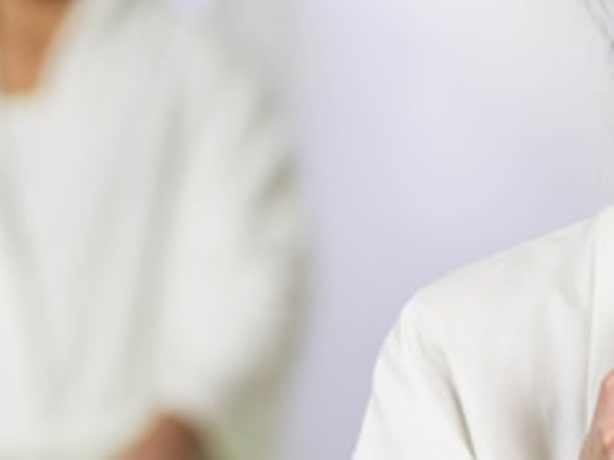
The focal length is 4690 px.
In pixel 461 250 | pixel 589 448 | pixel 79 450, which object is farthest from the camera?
pixel 461 250

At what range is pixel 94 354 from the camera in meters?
4.28

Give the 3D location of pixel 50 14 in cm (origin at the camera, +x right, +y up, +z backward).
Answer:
(-24, 20, -440)

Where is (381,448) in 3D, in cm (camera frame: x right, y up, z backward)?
(3, -8, -167)

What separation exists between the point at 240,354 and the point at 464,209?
81 centimetres

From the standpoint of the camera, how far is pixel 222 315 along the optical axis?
4258 millimetres

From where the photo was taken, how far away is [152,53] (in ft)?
14.4

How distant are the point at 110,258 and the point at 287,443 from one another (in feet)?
1.22

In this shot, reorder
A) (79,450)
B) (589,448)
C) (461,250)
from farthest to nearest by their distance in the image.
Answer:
(461,250) > (79,450) > (589,448)

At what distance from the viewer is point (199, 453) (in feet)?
13.4

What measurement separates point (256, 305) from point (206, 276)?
5 cm

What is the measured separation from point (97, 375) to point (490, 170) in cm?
68

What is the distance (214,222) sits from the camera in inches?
170

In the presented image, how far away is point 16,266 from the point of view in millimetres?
4233

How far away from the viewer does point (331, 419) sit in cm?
492

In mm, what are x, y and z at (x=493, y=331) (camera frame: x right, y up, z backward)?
(67, -36, -1682)

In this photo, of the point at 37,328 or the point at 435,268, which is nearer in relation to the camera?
the point at 37,328

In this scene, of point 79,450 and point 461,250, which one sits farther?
point 461,250

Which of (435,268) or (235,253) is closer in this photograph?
(235,253)

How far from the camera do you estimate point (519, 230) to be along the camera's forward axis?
4731 mm

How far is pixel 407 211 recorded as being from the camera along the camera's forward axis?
5.15m

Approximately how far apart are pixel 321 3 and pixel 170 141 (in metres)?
1.09

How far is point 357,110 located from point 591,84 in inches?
34.5
